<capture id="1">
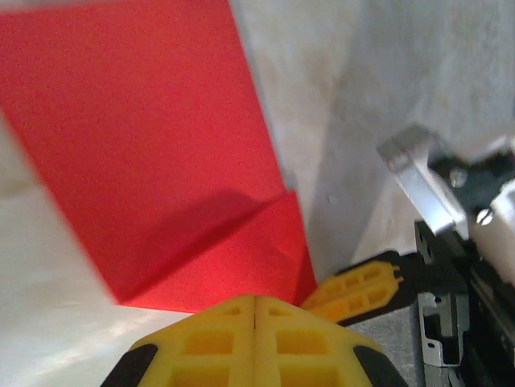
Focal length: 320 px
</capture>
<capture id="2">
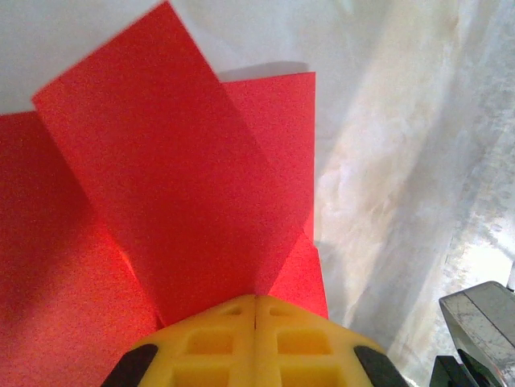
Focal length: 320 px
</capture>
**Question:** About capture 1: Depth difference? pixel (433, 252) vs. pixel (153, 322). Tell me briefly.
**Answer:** From the viewpoint, pixel (433, 252) is farther than pixel (153, 322) by approximately 0.032 m.

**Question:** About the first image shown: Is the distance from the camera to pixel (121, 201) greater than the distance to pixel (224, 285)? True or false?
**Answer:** false

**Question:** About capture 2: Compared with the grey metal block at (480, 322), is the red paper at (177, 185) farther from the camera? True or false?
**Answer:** false

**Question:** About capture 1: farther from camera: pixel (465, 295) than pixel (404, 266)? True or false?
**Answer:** false

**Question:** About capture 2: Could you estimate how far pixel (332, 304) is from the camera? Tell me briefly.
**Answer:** The depth of pixel (332, 304) is 0.128 m.

